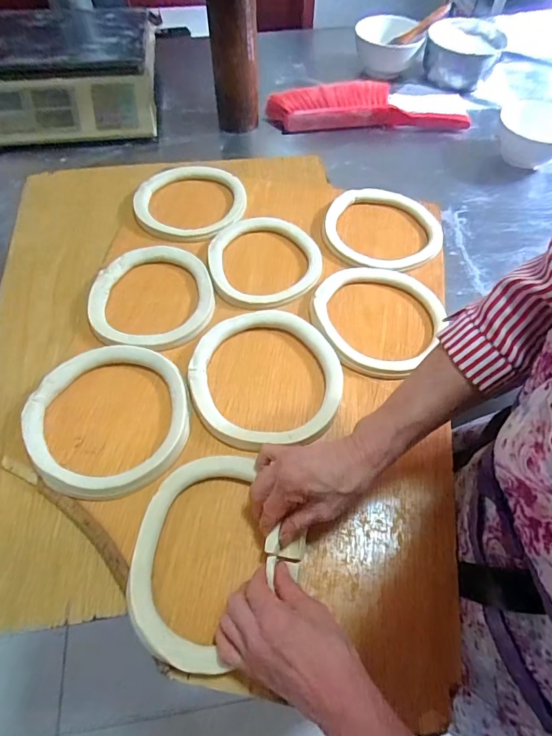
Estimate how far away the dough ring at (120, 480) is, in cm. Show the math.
Edge pixels: (20, 422), (189, 422)
True size: about 19.5 cm
Apparent size = 189 - 20 = 169 px
Focal length: about 420 px
Distance = focal length * true size / apparent size = 420 * 19.5 / 169 = 48.5 cm
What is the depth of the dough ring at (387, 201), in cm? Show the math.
Edge pixels: (323, 223), (443, 238)
True size: about 19.3 cm
Apparent size = sqrt((443 - 323)^2 + (238 - 223)^2) = 121 px
Distance = focal length * true size / apparent size = 420 * 19.3 / 121 = 67.0 cm
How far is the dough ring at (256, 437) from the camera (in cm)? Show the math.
Edge pixels: (187, 380), (343, 380)
True size: about 19.3 cm
Apparent size = 343 - 187 = 156 px
Distance = focal length * true size / apparent size = 420 * 19.3 / 156 = 52.0 cm
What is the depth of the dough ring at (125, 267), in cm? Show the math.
Edge pixels: (87, 300), (215, 300)
True size: about 18.0 cm
Apparent size = 215 - 87 = 128 px
Distance = focal length * true size / apparent size = 420 * 18.0 / 128 = 59.1 cm
